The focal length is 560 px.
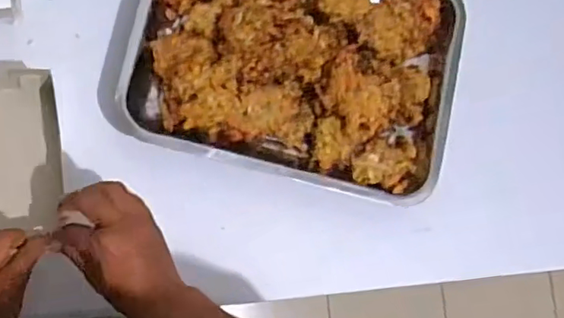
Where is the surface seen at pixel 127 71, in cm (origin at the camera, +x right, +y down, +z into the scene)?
(-15.9, -8.9, 55.0)

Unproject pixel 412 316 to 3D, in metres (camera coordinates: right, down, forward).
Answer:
(0.317, 0.405, 1.506)

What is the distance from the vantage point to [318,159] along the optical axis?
62.5 cm

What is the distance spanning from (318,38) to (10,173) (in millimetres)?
336

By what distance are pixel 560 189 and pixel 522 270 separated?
0.428 ft

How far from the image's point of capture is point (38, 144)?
51.6cm

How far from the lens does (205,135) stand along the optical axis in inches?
23.21

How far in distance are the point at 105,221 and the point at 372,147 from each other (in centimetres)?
31.7

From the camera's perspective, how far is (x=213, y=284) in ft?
1.99

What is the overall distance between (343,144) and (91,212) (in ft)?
0.94

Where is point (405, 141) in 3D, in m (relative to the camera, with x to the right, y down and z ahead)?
(0.128, -0.017, 0.654)

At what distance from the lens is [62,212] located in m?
0.45

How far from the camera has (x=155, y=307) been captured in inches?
16.92

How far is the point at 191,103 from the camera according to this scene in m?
0.56

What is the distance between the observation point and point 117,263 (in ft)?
1.40

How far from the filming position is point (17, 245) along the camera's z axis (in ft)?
1.42
